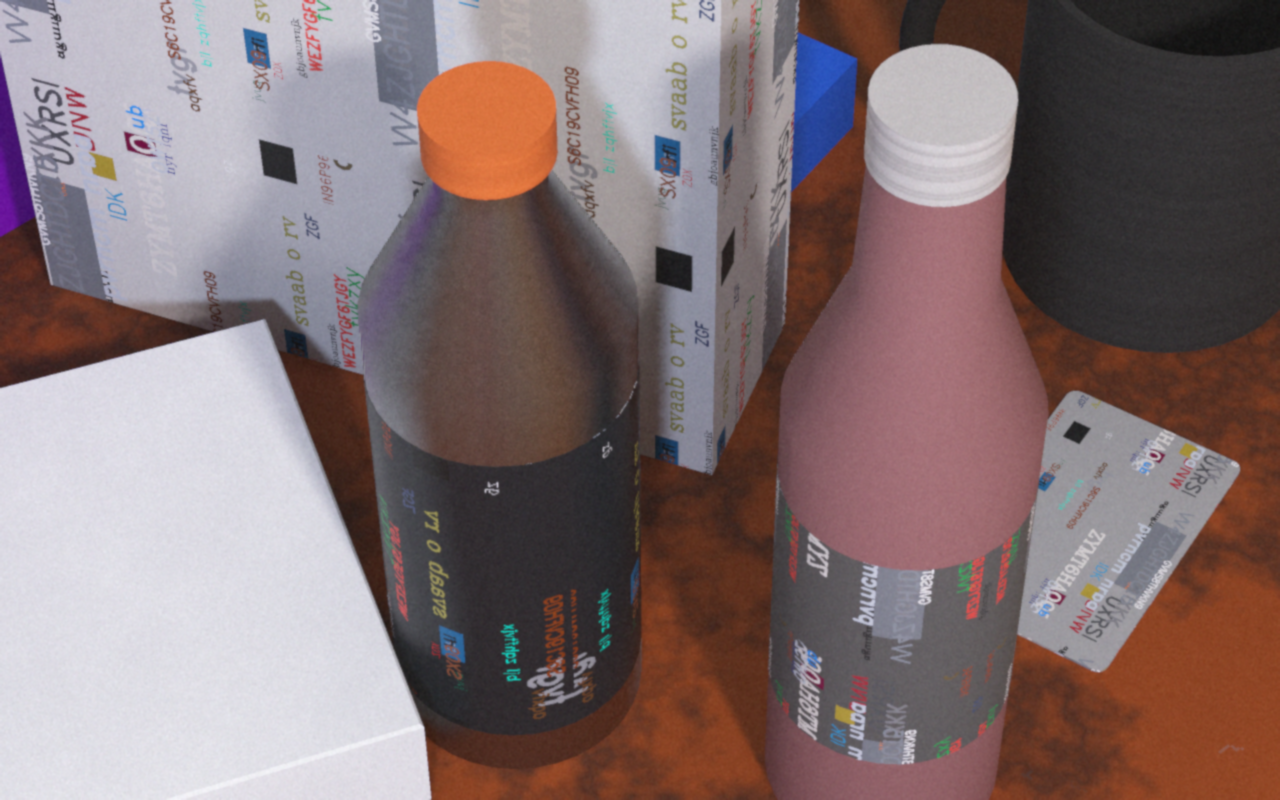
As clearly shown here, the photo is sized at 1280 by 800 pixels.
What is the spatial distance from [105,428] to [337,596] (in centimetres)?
8.8

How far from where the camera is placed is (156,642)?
0.77 metres

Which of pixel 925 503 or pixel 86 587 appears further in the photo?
pixel 86 587

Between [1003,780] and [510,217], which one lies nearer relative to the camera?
[510,217]

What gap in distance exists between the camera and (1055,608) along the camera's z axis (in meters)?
0.81

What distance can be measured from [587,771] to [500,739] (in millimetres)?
25

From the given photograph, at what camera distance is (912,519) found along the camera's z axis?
0.66m

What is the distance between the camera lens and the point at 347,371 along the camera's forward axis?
0.87 meters

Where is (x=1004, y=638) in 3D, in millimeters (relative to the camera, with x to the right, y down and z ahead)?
(86, 56, 713)

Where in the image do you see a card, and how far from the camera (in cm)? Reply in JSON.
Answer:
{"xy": [1110, 525], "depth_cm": 83.0}

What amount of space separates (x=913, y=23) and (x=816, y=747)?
0.23 metres

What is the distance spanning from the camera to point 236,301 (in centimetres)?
86.6

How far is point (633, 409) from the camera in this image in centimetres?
70.9

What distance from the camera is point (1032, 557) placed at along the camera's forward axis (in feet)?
2.70

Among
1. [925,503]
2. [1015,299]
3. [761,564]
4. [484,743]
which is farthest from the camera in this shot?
[1015,299]

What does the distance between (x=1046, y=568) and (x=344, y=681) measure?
0.20 metres

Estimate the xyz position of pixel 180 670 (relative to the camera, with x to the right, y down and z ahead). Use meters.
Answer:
(-0.115, 0.068, 0.759)

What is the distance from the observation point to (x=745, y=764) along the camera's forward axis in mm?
779
